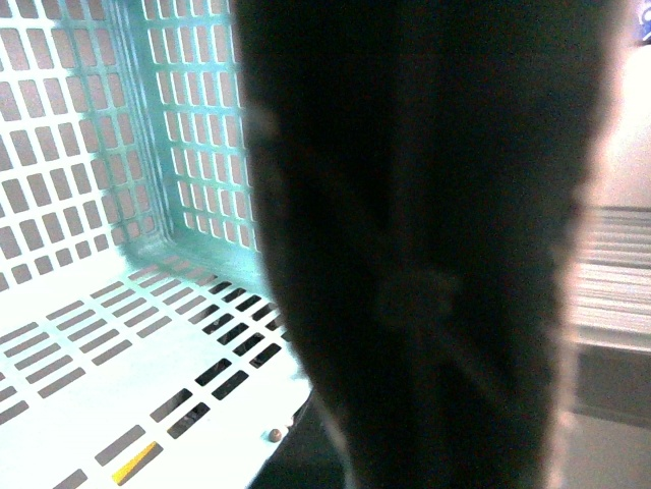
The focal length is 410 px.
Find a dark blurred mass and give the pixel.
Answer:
[427, 286]

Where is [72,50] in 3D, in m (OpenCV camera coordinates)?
(-0.164, -0.122, 0.263)

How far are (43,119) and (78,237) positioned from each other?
8.2 centimetres

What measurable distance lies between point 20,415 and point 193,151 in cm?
19.4

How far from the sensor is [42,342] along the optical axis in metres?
0.26

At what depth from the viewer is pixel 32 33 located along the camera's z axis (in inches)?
9.61

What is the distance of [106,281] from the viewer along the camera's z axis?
1.020 feet

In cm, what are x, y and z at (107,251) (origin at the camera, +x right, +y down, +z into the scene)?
(-16.9, 0.7, 31.2)

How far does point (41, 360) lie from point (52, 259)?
0.07 m

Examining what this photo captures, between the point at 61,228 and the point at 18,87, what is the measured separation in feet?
0.30

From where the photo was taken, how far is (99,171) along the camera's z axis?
0.966 ft

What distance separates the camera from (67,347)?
0.857ft

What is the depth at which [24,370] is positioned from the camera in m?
0.24

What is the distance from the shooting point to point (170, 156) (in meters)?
0.31

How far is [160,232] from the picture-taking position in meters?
0.34
